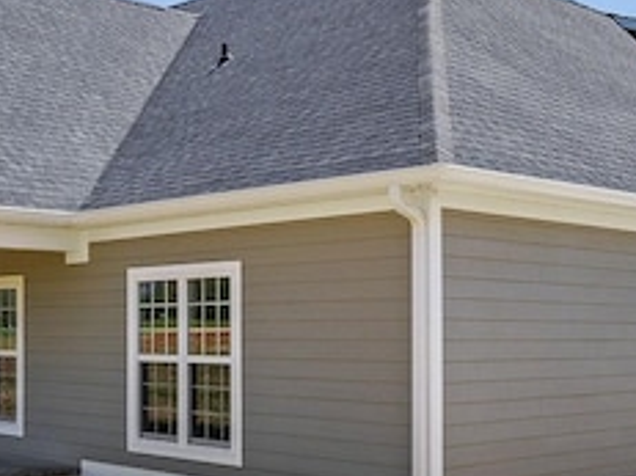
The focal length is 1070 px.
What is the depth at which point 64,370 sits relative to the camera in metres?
12.4

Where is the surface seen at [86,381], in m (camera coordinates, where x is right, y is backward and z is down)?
(-2.66, -12.05, 1.64)

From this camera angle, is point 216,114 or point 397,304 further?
point 216,114

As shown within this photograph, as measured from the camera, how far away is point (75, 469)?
1202 centimetres

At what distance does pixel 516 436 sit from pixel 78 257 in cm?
544

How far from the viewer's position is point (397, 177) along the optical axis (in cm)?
870

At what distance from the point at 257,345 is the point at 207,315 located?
0.83 m

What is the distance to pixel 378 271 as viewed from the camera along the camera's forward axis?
9170mm

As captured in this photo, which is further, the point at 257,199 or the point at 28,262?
the point at 28,262

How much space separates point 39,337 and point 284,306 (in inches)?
167

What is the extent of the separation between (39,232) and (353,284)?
4.30 metres

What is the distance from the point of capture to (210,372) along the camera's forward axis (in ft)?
35.0

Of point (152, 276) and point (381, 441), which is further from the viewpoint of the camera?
point (152, 276)

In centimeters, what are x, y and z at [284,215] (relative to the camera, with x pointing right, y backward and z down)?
(-32, -991, -20)

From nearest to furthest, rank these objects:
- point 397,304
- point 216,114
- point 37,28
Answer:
point 397,304
point 216,114
point 37,28

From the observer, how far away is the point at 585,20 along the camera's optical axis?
16.3 meters

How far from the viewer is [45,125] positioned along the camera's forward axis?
42.4 ft

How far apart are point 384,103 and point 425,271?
6.91 ft

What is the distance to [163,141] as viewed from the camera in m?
12.7

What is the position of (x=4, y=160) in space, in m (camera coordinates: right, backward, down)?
(-3.57, -11.92, -0.88)

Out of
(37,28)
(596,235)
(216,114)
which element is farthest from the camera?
(37,28)

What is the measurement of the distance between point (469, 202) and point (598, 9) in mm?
9932

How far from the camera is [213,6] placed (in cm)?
1692
